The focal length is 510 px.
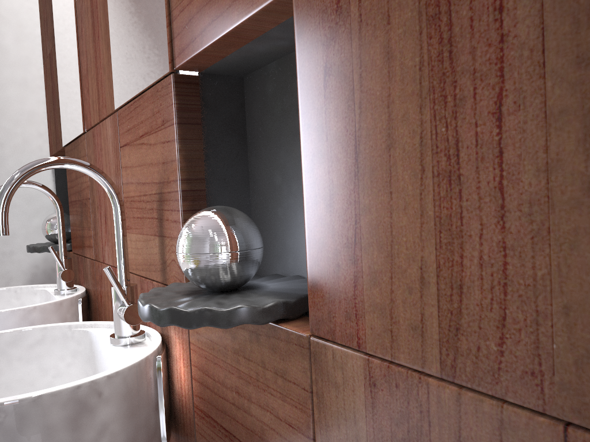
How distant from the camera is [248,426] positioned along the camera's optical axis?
0.60 metres

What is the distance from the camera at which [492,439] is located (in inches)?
12.4

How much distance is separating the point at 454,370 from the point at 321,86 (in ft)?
0.82

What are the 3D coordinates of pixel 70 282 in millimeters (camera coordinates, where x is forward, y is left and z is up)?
(1380, 606, -167)

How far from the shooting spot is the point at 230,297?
1.86 ft

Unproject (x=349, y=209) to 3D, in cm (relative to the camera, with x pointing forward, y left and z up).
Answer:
(42, -4, 1)

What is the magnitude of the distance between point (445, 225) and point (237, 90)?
54 centimetres

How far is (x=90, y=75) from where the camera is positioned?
1165 mm

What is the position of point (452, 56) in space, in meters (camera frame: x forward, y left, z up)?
(0.32, -0.10, 0.10)

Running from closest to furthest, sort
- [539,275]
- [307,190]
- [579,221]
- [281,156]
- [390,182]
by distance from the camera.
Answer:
[579,221], [539,275], [390,182], [307,190], [281,156]

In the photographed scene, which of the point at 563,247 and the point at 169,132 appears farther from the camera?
the point at 169,132

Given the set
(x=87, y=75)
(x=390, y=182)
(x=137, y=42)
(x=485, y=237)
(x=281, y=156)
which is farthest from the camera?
(x=87, y=75)

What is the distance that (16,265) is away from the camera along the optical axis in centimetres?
174

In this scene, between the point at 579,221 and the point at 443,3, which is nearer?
the point at 579,221

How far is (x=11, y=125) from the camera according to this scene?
5.66 ft

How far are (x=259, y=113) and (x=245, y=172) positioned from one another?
97 mm

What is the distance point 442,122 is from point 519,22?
0.24 feet

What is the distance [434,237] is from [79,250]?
4.28 ft

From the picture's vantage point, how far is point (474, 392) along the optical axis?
0.33m

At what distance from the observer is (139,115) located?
877 mm

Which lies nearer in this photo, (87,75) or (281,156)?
(281,156)

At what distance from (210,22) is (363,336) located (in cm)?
42

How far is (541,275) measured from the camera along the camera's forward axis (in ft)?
0.92
